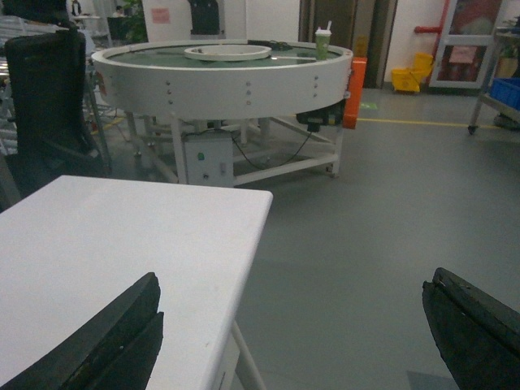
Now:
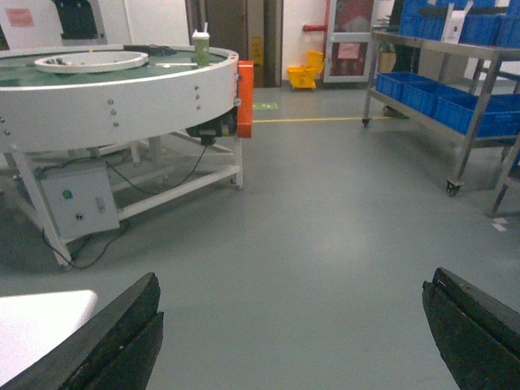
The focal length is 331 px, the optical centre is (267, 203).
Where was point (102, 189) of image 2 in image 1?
[227, 156]
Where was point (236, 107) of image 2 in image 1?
[344, 99]
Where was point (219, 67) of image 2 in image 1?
[336, 61]
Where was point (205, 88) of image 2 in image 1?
[323, 79]
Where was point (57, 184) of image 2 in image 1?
[195, 147]
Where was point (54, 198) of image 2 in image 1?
[191, 158]
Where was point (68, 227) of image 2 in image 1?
[197, 183]
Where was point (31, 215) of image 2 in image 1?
[166, 172]
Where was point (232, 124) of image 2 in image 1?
[339, 115]
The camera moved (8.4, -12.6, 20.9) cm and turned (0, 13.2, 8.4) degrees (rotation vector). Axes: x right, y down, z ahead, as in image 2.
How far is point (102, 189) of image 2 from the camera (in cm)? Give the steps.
In image 1: (227, 156)
Lens distortion: small
Corrected for the turn = (227, 156) rotated by (0, -13.2, -8.4) degrees = (139, 166)
Parallax in x = 139 - 102 = 37 px
Pixels from centre = 139 - 267 = -128 px
Depth = (focal length * move right - pixels from centre * move ahead) / parallax = (331 * 8.4 - (-128) * 20.9) / 37 = (2780.4 - (-2675.2)) / 37 = 5455.6 / 37 = 147.4 cm
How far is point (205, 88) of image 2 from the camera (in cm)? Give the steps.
In image 1: (323, 79)
Lens distortion: small
Corrected for the turn = (323, 79) rotated by (0, -13.2, -8.4) degrees = (228, 78)
Parallax in x = 228 - 205 = 23 px
Pixels from centre = 228 - 267 = -39 px
Depth = (focal length * move right - pixels from centre * move ahead) / parallax = (331 * 8.4 - (-39) * 20.9) / 23 = (2780.4 - (-815.1)) / 23 = 3595.5 / 23 = 156.3 cm
